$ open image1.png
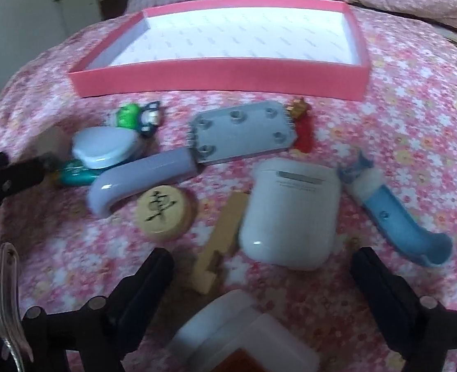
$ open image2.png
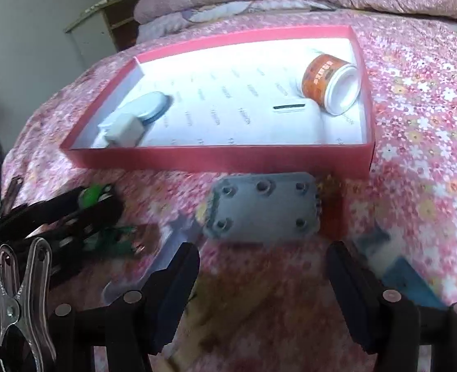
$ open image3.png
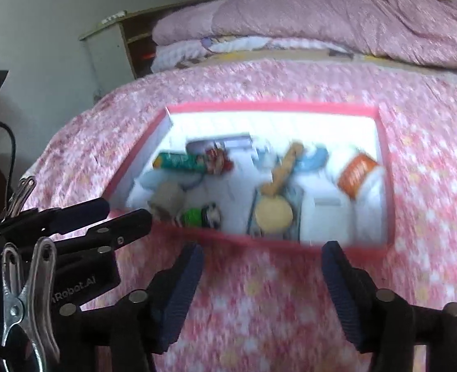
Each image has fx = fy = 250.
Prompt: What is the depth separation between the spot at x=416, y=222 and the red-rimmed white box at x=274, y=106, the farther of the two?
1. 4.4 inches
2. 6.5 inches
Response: 1. 4.4 inches

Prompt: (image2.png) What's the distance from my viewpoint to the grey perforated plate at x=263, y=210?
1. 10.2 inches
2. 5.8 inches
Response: 2. 5.8 inches

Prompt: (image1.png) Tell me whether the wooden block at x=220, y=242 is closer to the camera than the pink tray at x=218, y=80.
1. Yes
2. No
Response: 1. Yes

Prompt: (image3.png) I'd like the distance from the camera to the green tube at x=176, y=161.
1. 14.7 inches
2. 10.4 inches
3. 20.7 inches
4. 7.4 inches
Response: 2. 10.4 inches

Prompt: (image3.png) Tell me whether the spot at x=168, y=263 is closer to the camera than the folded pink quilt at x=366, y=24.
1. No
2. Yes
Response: 2. Yes

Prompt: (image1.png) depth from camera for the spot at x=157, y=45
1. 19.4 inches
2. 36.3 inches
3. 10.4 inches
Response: 3. 10.4 inches

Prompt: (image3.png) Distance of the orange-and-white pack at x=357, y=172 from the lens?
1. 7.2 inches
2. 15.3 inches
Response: 1. 7.2 inches

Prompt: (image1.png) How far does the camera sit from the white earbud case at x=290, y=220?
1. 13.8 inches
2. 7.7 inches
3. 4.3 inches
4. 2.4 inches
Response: 3. 4.3 inches

